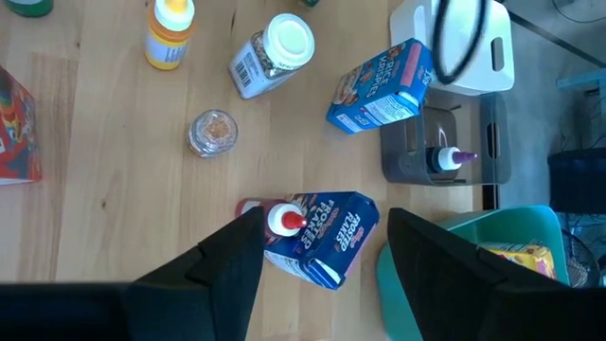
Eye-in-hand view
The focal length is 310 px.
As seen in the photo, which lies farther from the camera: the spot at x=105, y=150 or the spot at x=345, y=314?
the spot at x=345, y=314
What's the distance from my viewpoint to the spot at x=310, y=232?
0.27 m
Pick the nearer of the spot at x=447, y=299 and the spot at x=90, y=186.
the spot at x=447, y=299
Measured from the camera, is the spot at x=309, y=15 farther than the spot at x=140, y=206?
yes
